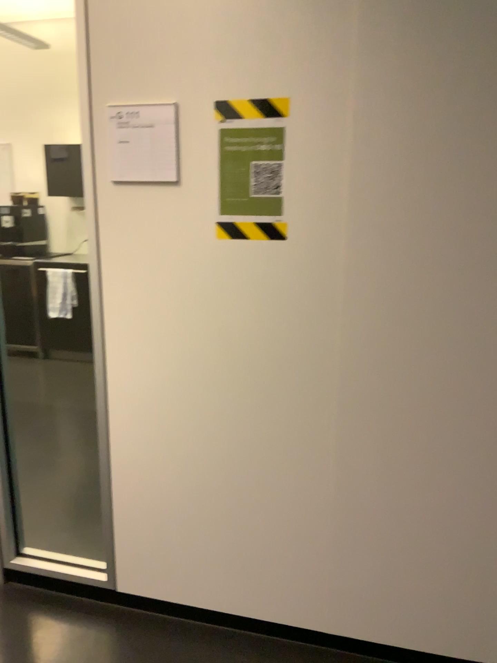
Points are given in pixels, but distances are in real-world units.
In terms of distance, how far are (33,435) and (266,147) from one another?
1.51m

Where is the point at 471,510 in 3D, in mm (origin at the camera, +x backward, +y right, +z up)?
(-1579, 638, -530)

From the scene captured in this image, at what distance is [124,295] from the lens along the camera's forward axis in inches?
67.8

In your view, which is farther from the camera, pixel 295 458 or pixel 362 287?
pixel 295 458

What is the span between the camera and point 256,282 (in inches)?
63.1

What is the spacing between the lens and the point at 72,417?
12.0 ft

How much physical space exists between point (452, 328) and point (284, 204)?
565mm

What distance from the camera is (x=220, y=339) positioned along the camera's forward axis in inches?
65.8

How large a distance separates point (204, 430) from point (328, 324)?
531mm

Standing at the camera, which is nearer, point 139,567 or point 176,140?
point 176,140

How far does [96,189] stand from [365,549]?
1370 millimetres

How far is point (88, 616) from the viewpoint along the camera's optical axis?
6.38ft

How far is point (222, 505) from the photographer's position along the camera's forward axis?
1798 mm

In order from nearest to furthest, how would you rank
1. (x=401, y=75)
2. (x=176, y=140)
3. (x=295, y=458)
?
(x=401, y=75), (x=176, y=140), (x=295, y=458)

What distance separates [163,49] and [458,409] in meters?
1.28

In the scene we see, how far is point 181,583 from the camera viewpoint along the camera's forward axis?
1.92 m

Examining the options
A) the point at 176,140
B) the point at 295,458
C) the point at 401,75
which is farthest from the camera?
the point at 295,458

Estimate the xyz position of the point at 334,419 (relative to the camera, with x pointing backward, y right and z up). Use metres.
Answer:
(-1.63, 0.25, -0.28)

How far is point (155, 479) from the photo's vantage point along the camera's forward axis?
184 centimetres

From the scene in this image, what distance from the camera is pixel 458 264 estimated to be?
144cm

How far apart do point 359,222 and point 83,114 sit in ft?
2.86

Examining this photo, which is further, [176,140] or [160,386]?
[160,386]

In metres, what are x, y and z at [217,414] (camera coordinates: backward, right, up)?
(-1.73, -0.09, -0.28)
